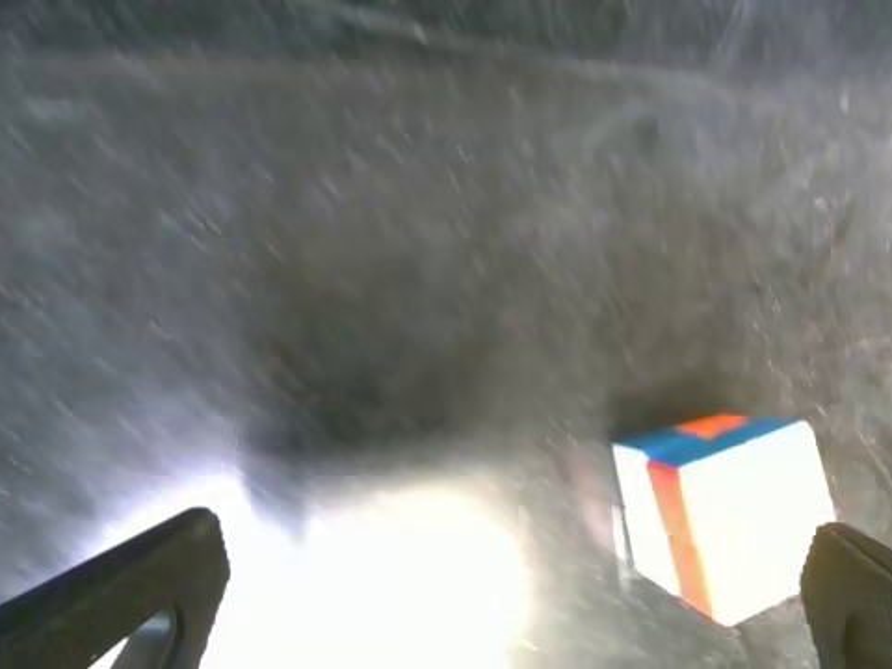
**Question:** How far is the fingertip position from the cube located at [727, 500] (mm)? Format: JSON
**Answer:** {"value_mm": 113}

